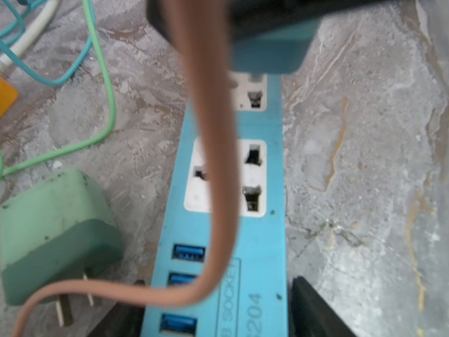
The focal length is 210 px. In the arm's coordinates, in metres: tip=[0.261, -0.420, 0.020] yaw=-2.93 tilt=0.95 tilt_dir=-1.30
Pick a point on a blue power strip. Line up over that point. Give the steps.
Blue power strip: pixel (260, 252)
Where the gripper would land: (220, 286)
Gap right in the picture ≈ 0.016 m
Gap up in the picture ≈ 0.010 m
Picture right, in the arm's axes = (cos(yaw), sin(yaw)) = (cos(-2.93), sin(-2.93)) = (-0.978, -0.210)
Picture up, in the arm's axes = (-sin(yaw), cos(yaw)) = (0.210, -0.978)
Move = gap right × picture right + gap up × picture up = 0.016 × (-0.978, -0.210) + 0.010 × (0.210, -0.978) = (-0.014, -0.013) m
Goal = tip + move = (0.261, -0.420) + (-0.014, -0.013) = (0.247, -0.433) m
Distance to move = √((-0.014)² + (-0.013)²) = 0.019 m
Lined up before the move (within 0.02 m)? 0.019 < 0.02, so yes
